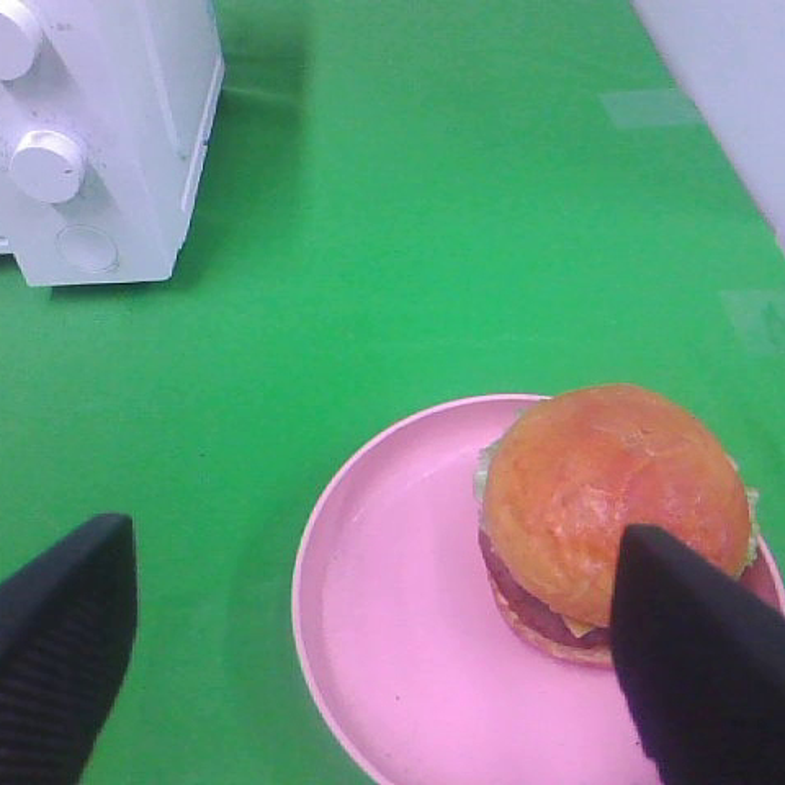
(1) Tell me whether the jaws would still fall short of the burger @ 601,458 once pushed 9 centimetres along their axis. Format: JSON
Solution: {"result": true}
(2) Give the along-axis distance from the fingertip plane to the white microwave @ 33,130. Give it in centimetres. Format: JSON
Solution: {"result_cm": 35.6}
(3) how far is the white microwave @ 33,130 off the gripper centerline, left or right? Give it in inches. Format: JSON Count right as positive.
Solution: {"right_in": -7.0}
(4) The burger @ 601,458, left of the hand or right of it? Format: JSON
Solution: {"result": "right"}
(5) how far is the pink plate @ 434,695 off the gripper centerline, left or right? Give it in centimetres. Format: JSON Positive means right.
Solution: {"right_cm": 2.5}
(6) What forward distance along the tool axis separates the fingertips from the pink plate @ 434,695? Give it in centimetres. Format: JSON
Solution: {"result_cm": 16.9}
